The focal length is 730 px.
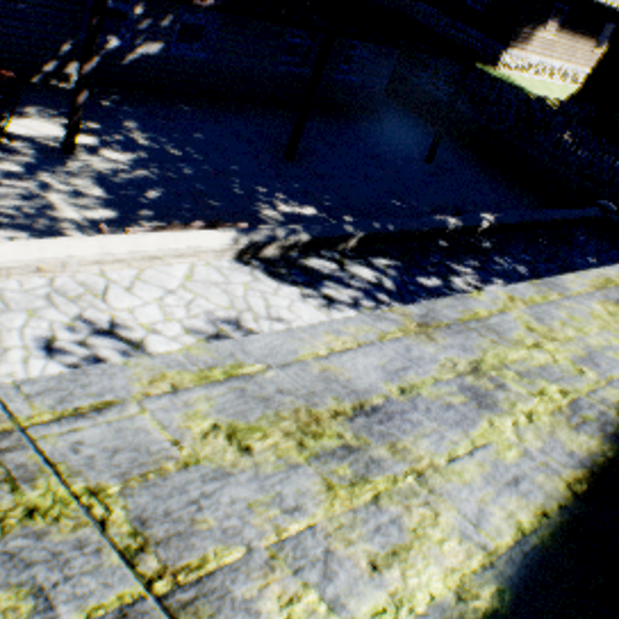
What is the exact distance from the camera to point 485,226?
1298cm

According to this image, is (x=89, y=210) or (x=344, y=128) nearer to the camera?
(x=89, y=210)

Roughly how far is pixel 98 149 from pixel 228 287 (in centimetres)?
584

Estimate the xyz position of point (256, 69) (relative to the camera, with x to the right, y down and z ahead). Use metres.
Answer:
(-1.25, -6.03, 17.97)

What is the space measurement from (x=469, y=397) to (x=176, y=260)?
6.61 meters

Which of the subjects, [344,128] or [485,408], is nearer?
[485,408]

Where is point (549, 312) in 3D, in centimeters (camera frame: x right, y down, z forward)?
(137, 1, 398)

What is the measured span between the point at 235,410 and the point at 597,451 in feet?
4.39

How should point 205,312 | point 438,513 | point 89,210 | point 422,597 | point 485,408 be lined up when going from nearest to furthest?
point 422,597, point 438,513, point 485,408, point 205,312, point 89,210

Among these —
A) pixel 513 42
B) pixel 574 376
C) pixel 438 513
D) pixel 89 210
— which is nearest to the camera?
pixel 438 513

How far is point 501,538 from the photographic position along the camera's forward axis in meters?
2.15

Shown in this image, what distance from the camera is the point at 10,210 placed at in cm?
1094

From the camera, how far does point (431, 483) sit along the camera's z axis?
2341 mm

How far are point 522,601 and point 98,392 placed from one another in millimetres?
1445

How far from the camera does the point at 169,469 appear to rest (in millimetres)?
2216

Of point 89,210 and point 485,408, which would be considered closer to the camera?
point 485,408

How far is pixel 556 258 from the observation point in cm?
1342

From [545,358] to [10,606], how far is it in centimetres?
244

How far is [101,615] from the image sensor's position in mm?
1735

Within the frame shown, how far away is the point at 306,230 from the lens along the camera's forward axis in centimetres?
1025

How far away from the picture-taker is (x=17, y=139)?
12798 millimetres

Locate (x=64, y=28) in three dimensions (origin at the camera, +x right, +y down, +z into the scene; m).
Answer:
(-4.75, -5.64, 14.82)

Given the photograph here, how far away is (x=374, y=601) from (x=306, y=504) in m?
0.38
